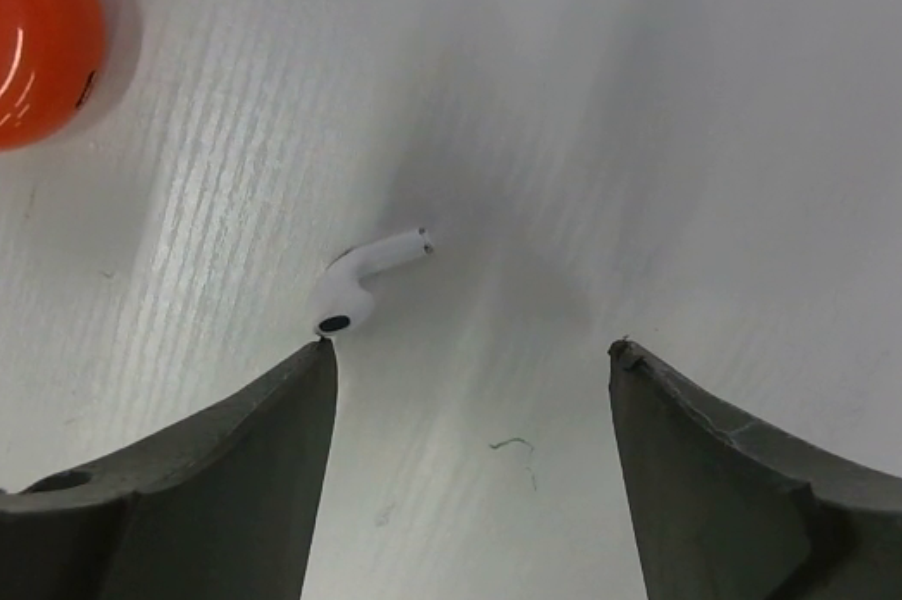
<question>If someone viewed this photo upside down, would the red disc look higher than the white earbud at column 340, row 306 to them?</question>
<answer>no</answer>
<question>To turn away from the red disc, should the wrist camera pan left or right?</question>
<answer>right</answer>
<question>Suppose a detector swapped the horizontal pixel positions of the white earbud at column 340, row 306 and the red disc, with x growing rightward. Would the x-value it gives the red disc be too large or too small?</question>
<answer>too large</answer>
